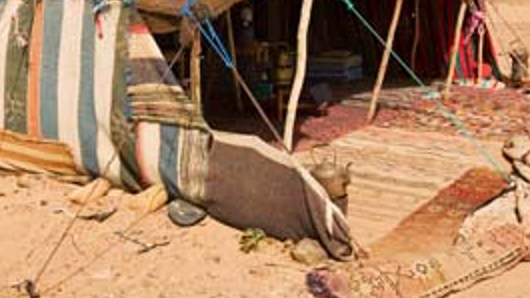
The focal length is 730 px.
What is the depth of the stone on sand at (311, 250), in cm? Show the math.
Edge pixels: (289, 251), (326, 252)
True size ~ 25.5 cm
Size in pixels = sqrt((326 - 289)**2 + (252 - 251)**2) = 37 px
Depth = focal length * true size / size in pixels = 730 * 25.5 / 37 = 503.1 cm
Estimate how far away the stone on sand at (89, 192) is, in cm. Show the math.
Edge pixels: (72, 202), (109, 182)
True size ~ 35.6 cm
Size in pixels = sqrt((109 - 72)**2 + (202 - 182)**2) = 42 px
Depth = focal length * true size / size in pixels = 730 * 35.6 / 42 = 618.8 cm
